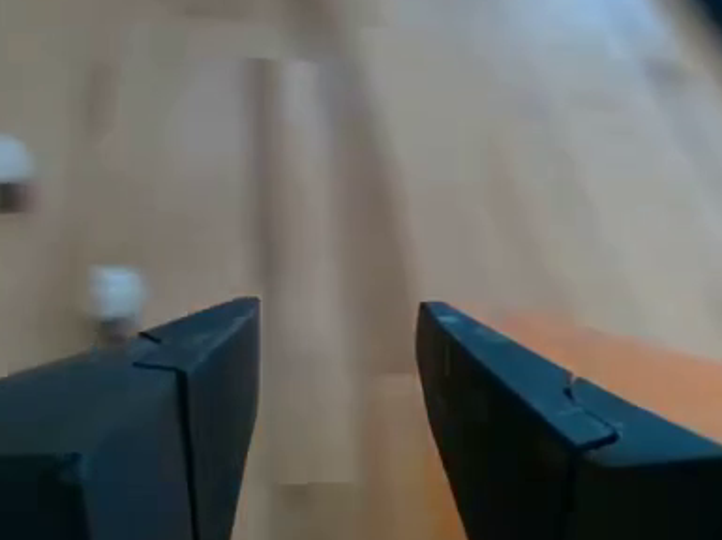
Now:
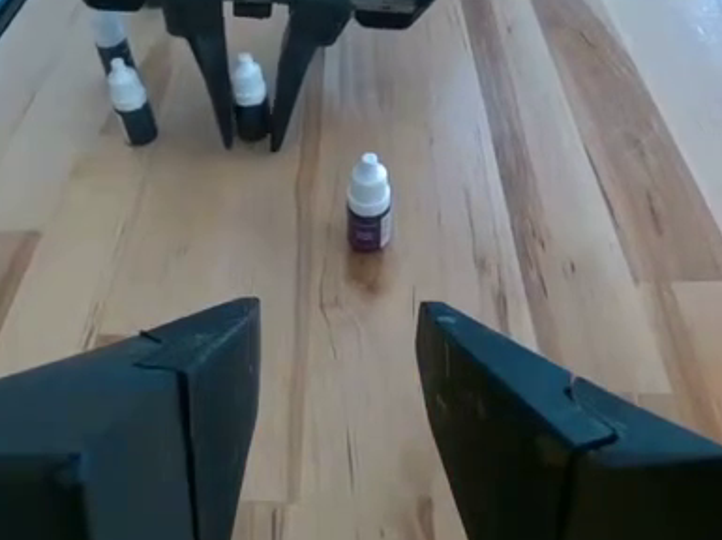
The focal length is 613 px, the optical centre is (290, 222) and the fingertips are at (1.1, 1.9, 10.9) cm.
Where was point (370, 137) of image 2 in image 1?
[130, 212]
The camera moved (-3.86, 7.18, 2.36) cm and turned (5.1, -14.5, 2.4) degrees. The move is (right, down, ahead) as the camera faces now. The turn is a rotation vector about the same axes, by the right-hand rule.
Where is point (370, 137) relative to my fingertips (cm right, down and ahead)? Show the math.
Match in image 1: (130, 212)
Lens distortion: small
Without the rotation = (130, 212) rotated by (-5.1, 14.5, -2.4) degrees = (289, 270)
Shift in y = 270 - 137 = 133 px
Pixels from centre = 270 - 222 = 48 px
Depth = (focal length · move down - pixels from centre · move ahead) / shift = (613 · 7.18 - 48 · 2.36) / 133 = (4401.34 - 113.28) / 133 = 4288.06 / 133 = 32.2 cm
Right of the camera = (x - centre x) · depth / focal length = (370 - 290) · 32.2 / 613 = 4.2 cm
Down from the camera = (y - centre y) · depth / focal length = (137 - 222) · 32.2 / 613 = -4.5 cm
Offset = (right, down, depth) - fingertips = (4.2, -4.5, 32.2) - (1.1, 1.9, 10.9) = (3.1, -6.4, 21.3) cm
Between the fingers? no
